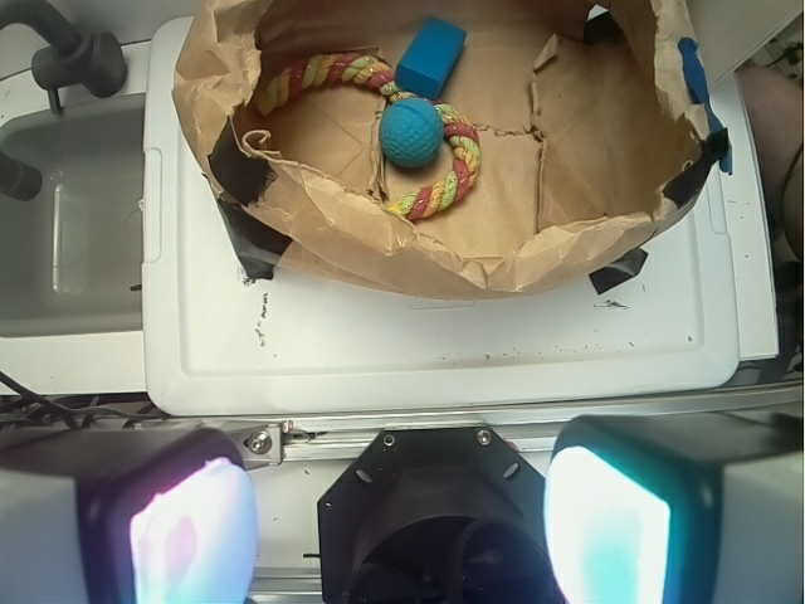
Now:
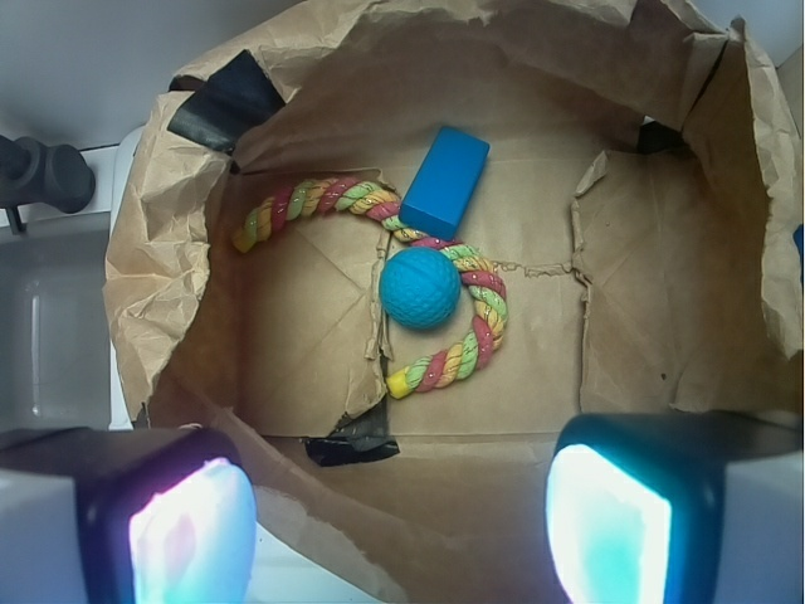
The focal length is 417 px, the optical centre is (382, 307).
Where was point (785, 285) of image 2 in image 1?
[670, 74]
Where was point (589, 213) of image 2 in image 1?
[544, 86]
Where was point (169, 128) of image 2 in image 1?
out of view
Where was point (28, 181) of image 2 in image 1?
[77, 57]
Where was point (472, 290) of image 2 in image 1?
[452, 140]
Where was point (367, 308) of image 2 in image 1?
[368, 157]
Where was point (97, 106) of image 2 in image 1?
out of view
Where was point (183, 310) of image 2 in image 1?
[241, 93]
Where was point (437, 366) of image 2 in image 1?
[424, 195]
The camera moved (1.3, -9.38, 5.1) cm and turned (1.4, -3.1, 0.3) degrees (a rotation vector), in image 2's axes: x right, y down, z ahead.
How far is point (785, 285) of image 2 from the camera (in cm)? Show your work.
Match in image 1: (670, 74)
Lens distortion: too large to triangulate
Depth by eye ≈ 11.6 cm
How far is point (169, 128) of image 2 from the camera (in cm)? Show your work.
Match in image 1: out of view, so can't triangulate
Depth by eye ≈ 13.7 cm
